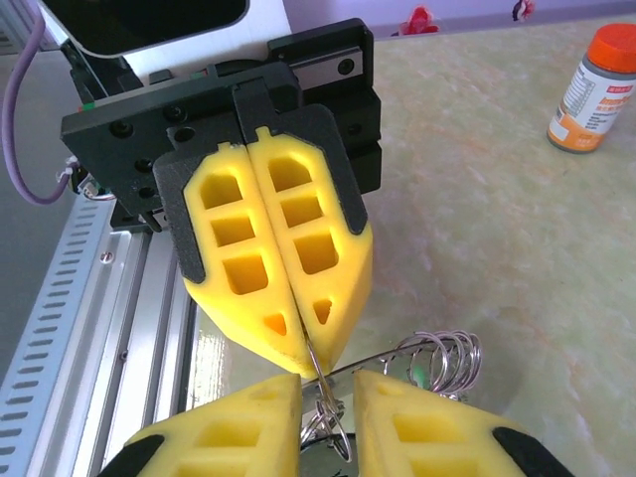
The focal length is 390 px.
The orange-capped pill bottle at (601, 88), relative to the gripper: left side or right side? Right
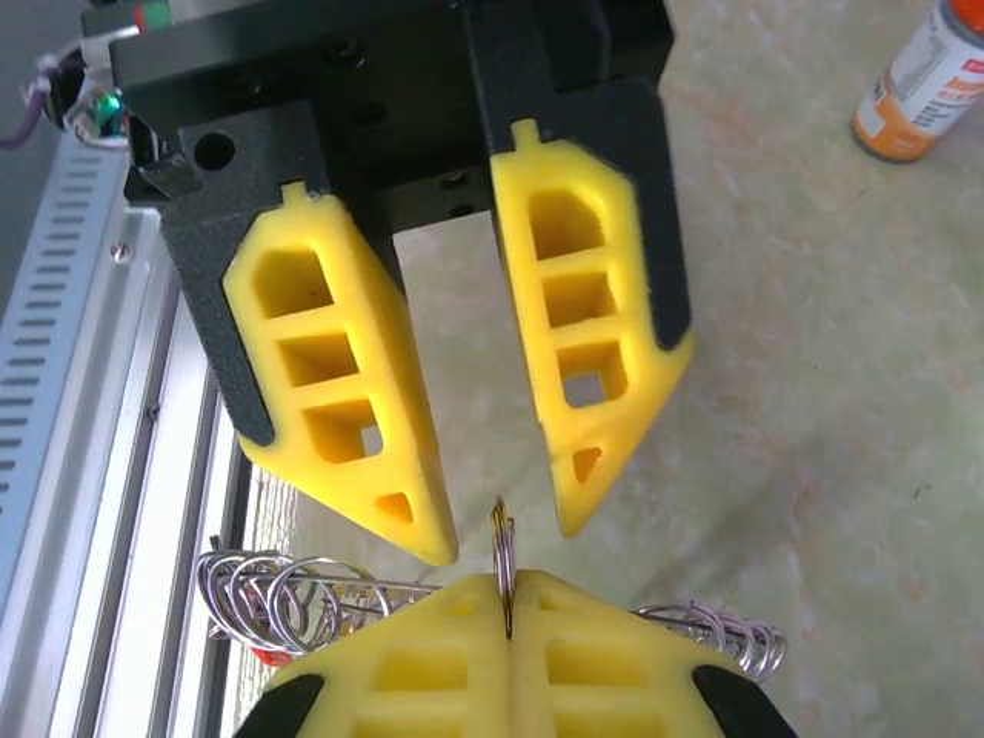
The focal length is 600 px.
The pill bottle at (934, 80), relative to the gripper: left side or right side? Right
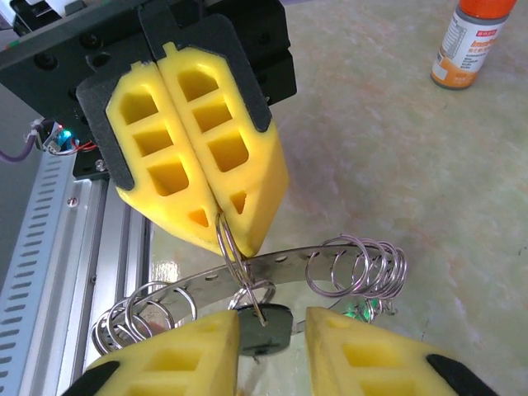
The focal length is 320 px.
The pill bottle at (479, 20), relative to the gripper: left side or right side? Right
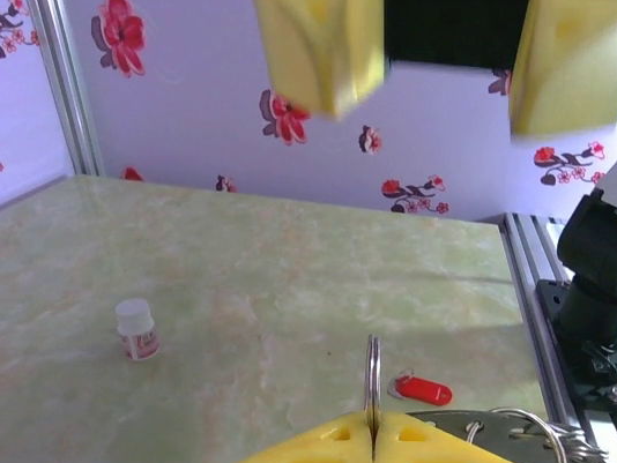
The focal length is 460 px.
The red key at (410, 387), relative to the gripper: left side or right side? Right
